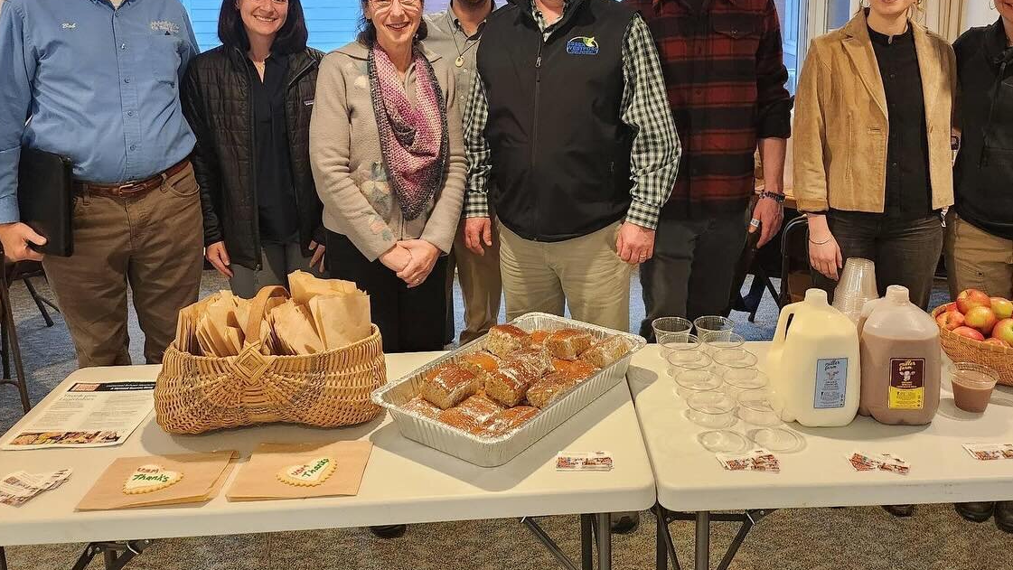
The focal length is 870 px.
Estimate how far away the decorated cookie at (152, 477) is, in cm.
132.4
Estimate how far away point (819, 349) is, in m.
1.441
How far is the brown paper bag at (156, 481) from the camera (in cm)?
132.5
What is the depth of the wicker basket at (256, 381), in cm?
143.1
